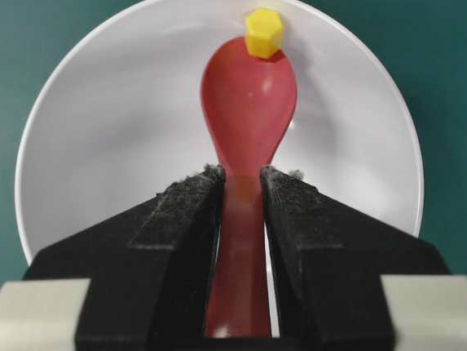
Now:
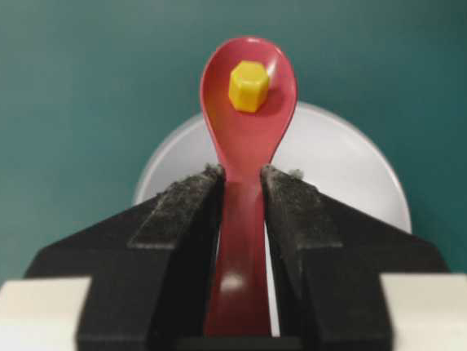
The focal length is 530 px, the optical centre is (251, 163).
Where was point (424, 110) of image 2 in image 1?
out of view
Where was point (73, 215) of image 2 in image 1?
out of view
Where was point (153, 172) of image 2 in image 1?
[38, 123]
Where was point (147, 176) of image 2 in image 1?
[30, 131]
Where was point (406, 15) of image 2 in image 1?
out of view
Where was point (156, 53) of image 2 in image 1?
out of view
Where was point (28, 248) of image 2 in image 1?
out of view
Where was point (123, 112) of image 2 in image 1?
out of view
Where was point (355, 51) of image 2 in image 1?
out of view
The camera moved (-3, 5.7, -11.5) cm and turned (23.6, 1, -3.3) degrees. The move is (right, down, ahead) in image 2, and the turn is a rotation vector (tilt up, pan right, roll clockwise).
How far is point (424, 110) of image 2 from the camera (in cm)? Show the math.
Match in image 1: out of view, so can't triangulate
Depth by eye ≈ 41.7 cm
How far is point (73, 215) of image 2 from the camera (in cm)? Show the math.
Match in image 1: out of view, so can't triangulate
Depth by eye ≈ 36.7 cm
